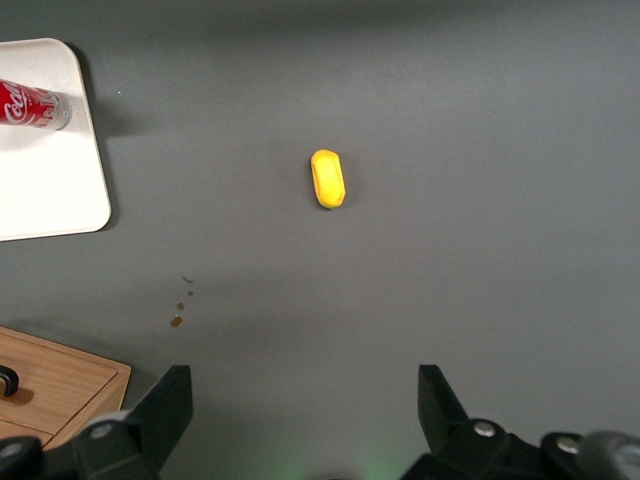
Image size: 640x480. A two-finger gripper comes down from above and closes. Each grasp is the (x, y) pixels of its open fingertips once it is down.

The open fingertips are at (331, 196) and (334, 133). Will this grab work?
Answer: No

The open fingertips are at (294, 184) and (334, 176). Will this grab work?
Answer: No

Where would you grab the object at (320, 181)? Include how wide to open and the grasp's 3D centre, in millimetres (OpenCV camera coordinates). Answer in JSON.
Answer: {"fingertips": [[307, 181], [347, 175]], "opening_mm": 59, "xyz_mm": [4, -90, 561]}

